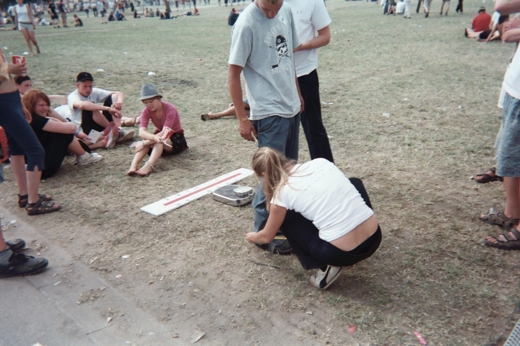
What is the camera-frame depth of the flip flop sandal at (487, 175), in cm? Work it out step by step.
Opposite edges: (472, 179), (501, 176)
True size across the view ≈ 29.1 cm
Apparent size = sqrt((501 - 472)^2 + (179 - 176)^2) = 29 px
Focal length ≈ 390 px
Depth = focal length * true size / apparent size = 390 * 29.1 / 29 = 391.3 cm
